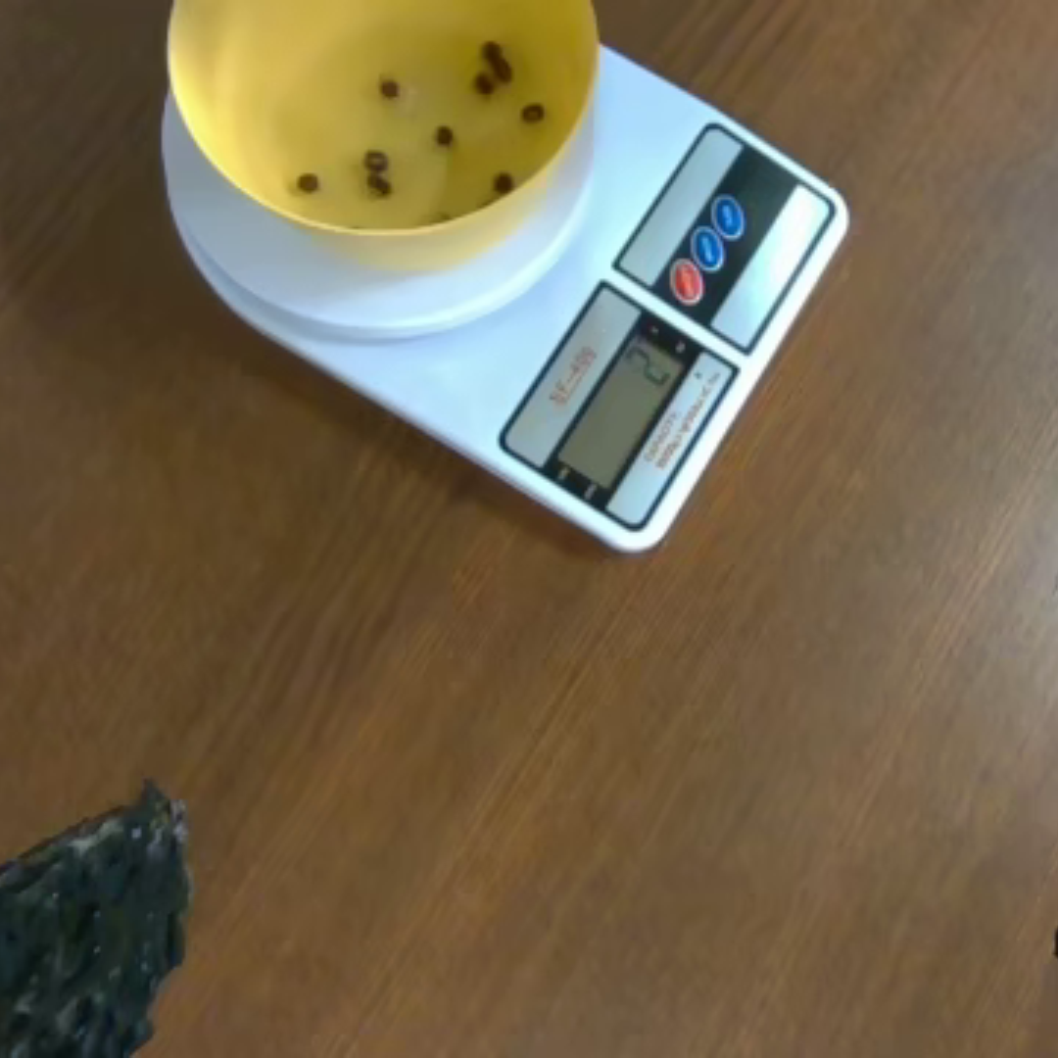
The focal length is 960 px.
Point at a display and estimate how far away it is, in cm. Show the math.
Location: (636, 386)
Endpoints: (582, 472), (660, 350)
Size in the image = √((660 - 582)² + (472 - 350)²) = 145 px
True size ≈ 4.9 cm
Depth = focal length · true size / size in the image = 960 · 4.9 / 145 = 32.4 cm
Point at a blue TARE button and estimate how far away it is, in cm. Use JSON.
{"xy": [709, 251], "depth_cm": 33.1}
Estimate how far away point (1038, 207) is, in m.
0.367
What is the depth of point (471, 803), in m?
0.308
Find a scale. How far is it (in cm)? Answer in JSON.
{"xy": [571, 354], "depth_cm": 31.8}
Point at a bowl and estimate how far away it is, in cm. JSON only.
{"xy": [383, 113], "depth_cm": 30.9}
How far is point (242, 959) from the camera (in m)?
0.294
